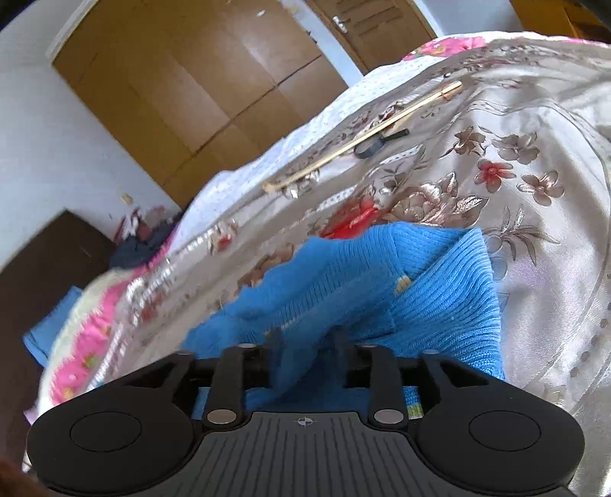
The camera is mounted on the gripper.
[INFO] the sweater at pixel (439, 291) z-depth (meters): 0.172
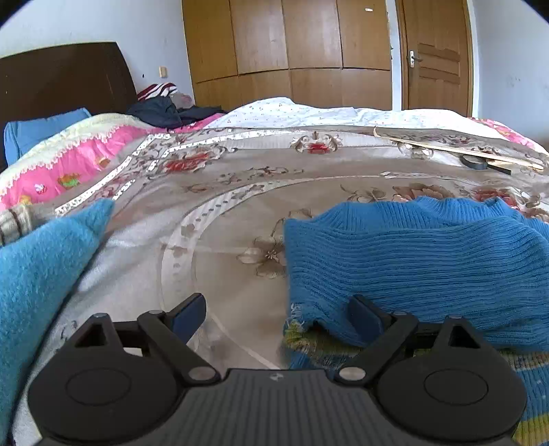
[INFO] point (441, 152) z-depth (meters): 0.450
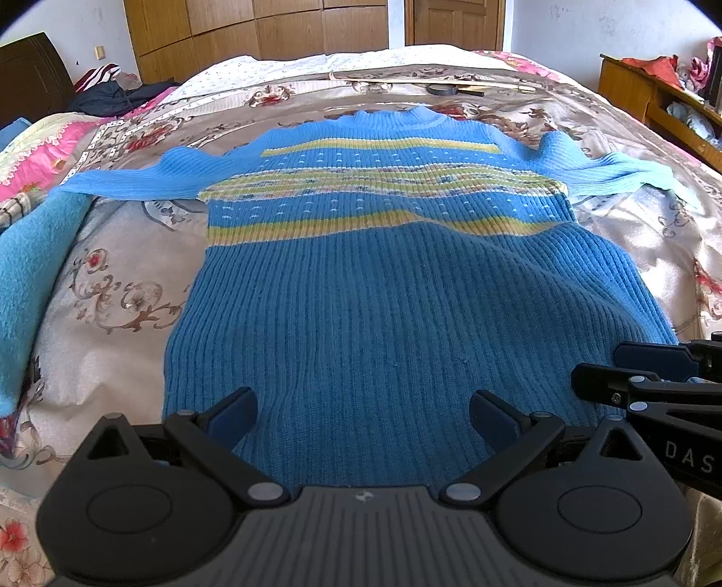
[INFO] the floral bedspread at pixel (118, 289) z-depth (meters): 0.220
